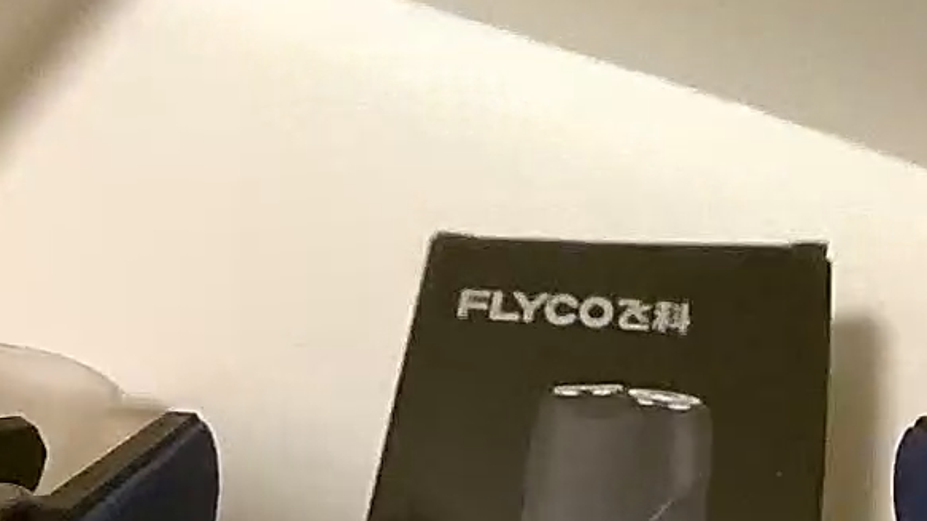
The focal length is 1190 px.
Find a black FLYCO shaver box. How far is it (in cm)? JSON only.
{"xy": [600, 491], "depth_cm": 19.7}
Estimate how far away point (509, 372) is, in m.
0.213
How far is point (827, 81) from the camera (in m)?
0.271
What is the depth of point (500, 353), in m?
0.216
